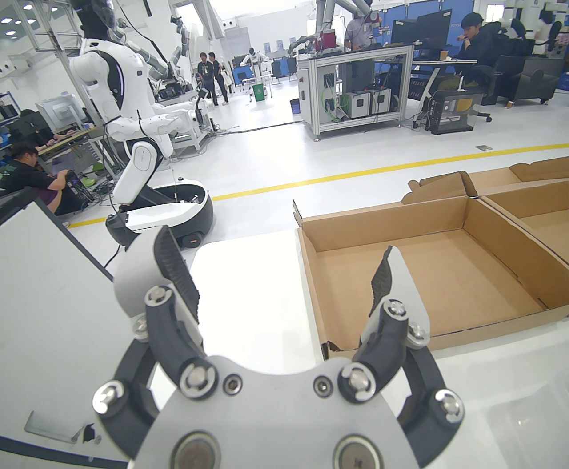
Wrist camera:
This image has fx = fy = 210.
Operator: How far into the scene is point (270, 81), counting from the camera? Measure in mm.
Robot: 5526
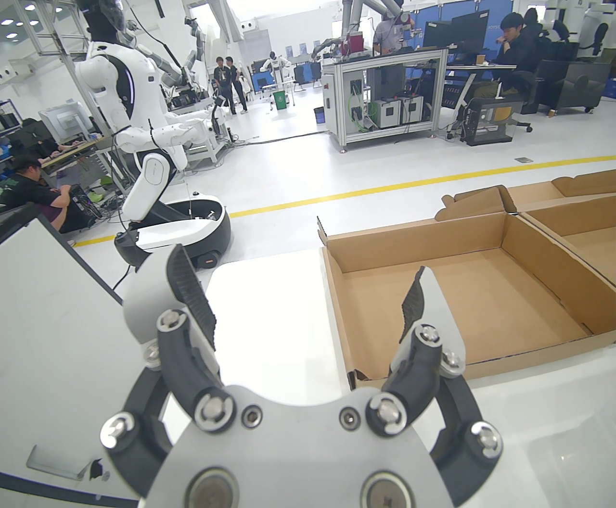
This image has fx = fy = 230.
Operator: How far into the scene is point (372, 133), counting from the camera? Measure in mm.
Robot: 2724
